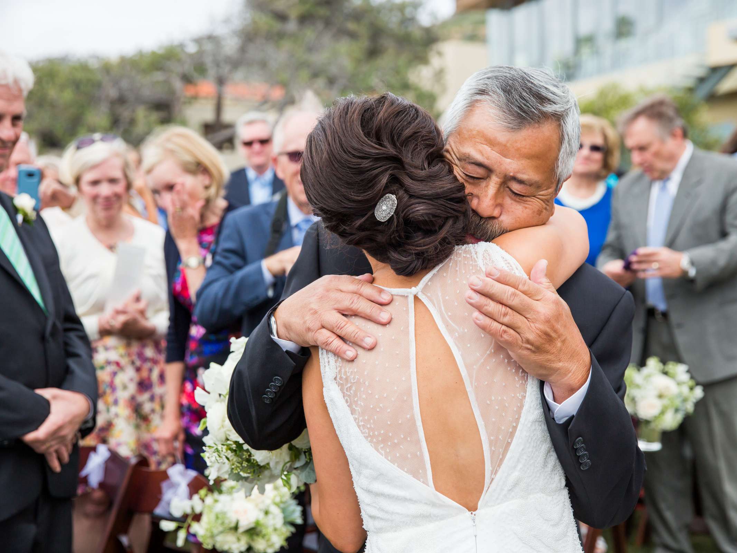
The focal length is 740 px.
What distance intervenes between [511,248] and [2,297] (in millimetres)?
2166

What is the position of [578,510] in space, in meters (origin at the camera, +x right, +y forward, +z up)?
(0.54, 1.91, -0.60)

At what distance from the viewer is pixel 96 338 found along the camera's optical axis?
16.2 ft

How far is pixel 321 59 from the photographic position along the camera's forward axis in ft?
70.1

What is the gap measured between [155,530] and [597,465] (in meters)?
2.77

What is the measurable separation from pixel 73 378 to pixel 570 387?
2384 mm

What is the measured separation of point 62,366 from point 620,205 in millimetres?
3826

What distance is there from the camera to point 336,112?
171 centimetres

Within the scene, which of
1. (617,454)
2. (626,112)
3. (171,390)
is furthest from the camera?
(626,112)

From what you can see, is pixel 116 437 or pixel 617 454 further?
pixel 116 437

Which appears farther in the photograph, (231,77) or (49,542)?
(231,77)

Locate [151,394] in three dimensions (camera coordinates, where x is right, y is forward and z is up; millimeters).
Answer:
(-1480, 5105, -807)

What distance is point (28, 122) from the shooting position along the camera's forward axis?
778 inches

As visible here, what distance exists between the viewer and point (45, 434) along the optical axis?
2.99 m

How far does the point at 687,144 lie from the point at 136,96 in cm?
1859

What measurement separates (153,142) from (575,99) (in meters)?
3.33

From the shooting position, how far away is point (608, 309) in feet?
6.41

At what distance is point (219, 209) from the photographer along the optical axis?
14.7 ft

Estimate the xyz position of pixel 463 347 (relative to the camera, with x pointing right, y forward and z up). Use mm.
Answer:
(221, 1720, -165)

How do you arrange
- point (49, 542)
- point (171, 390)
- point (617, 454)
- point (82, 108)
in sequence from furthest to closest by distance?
1. point (82, 108)
2. point (171, 390)
3. point (49, 542)
4. point (617, 454)

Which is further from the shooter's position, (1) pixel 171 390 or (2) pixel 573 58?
(2) pixel 573 58

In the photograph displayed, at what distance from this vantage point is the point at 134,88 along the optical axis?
21.0 metres

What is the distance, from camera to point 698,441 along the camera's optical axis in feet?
16.2
